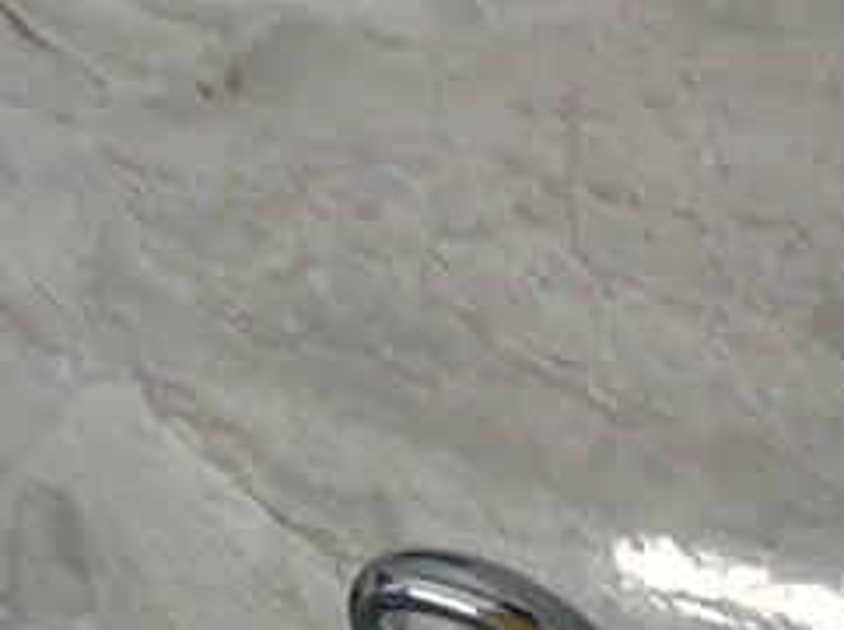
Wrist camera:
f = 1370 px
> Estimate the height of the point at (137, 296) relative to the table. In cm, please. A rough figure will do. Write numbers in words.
Zero centimetres.
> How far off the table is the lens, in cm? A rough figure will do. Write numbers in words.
Sixteen centimetres.
